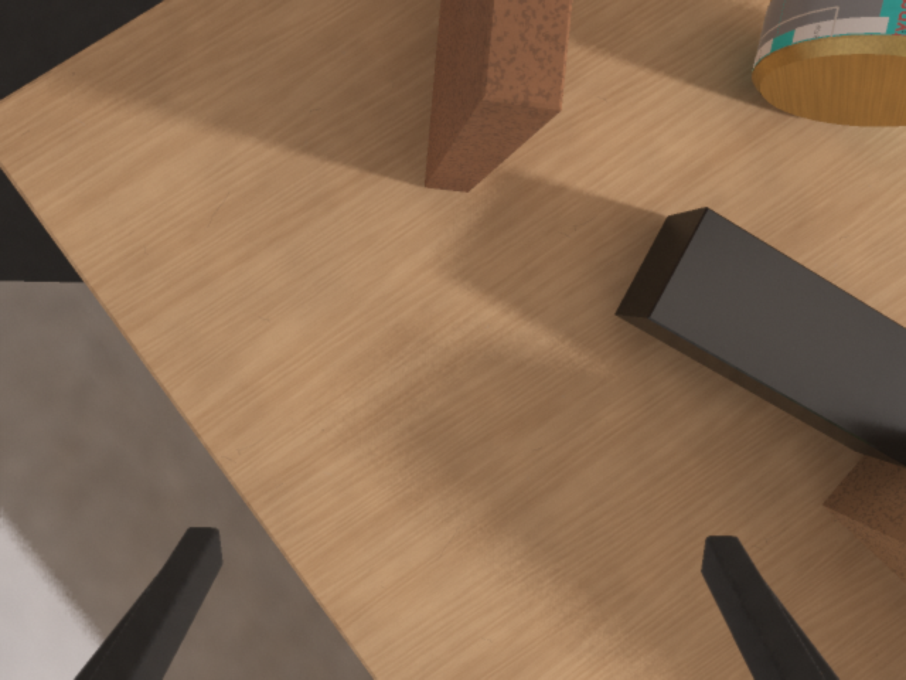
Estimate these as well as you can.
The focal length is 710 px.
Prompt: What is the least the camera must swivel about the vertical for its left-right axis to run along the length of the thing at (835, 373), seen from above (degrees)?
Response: 29 deg.

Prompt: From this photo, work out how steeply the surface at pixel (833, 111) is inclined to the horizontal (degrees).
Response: 90 deg.

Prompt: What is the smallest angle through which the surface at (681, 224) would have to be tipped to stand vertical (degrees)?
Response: 0 deg.

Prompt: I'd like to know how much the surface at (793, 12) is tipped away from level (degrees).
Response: 78 deg.

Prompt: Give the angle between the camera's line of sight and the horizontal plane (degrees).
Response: 81 deg.

